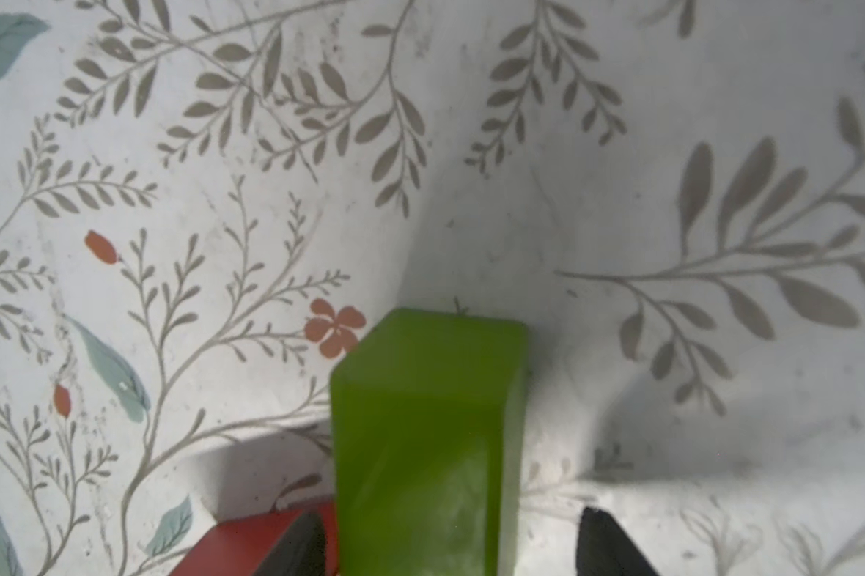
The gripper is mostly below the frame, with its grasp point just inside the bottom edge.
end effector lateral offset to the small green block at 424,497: 6 millimetres left
